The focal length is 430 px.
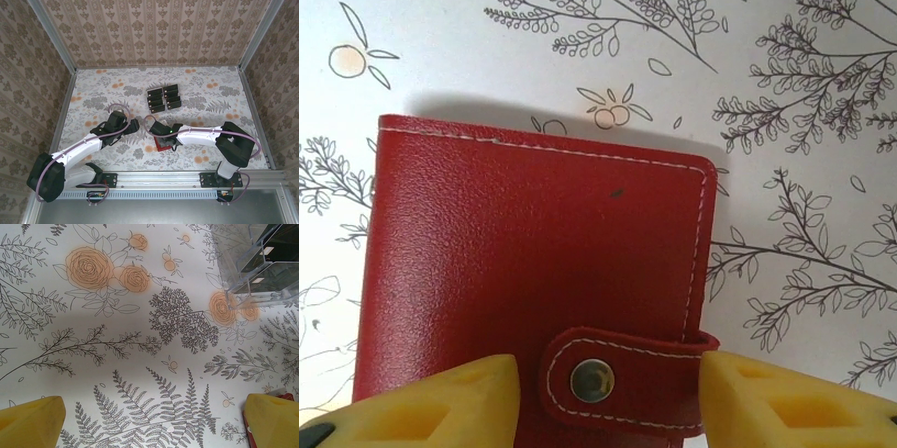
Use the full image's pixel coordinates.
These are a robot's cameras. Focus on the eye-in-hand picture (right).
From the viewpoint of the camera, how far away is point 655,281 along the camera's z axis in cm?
9.7

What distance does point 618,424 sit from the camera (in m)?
0.09

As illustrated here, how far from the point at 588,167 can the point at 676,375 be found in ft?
0.16

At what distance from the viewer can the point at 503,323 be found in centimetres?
9.5

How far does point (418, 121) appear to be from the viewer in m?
0.09

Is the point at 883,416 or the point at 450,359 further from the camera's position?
the point at 450,359

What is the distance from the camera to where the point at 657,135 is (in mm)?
108

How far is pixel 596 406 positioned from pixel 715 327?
3.9 centimetres

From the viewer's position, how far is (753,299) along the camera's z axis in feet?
0.37

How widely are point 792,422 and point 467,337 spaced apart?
66 millimetres

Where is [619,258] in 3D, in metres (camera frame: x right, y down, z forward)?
(0.005, 0.008, 0.096)

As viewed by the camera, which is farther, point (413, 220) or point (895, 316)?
point (895, 316)

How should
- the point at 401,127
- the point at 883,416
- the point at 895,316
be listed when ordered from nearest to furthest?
1. the point at 883,416
2. the point at 401,127
3. the point at 895,316

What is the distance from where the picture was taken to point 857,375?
0.12 metres

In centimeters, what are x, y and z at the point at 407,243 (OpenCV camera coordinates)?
(-4.1, 0.4, 9.2)

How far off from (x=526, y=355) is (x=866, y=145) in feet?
0.33

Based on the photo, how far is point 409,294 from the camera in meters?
0.09
